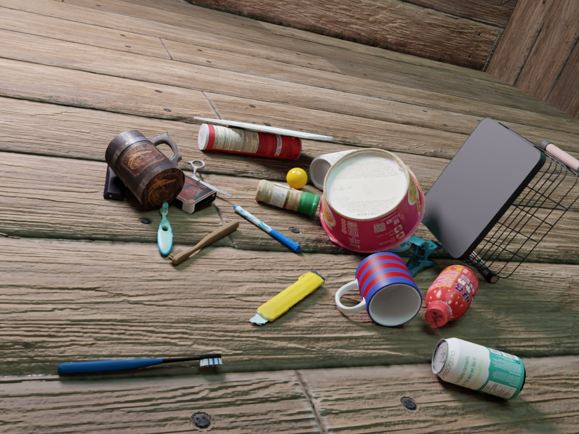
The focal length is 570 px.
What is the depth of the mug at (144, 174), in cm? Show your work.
Opposite edges: (143, 135), (144, 208)
True size ≈ 11.6 cm
Apparent size = sqrt((144 - 143)^2 + (208 - 135)^2) = 73 px
Depth = focal length * true size / apparent size = 570 * 11.6 / 73 = 90.6 cm
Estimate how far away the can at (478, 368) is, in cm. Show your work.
Opposite edges: (432, 354), (524, 382)
True size ≈ 11.9 cm
Apparent size = sqrt((524 - 432)^2 + (382 - 354)^2) = 96 px
Depth = focal length * true size / apparent size = 570 * 11.9 / 96 = 70.7 cm
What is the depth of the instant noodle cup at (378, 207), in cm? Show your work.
Opposite edges: (319, 204), (425, 204)
True size ≈ 17.5 cm
Apparent size = 425 - 319 = 106 px
Depth = focal length * true size / apparent size = 570 * 17.5 / 106 = 94.1 cm
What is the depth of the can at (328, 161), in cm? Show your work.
Opposite edges: (352, 149), (319, 189)
True size ≈ 10.6 cm
Apparent size = sqrt((352 - 319)^2 + (189 - 149)^2) = 52 px
Depth = focal length * true size / apparent size = 570 * 10.6 / 52 = 116.2 cm
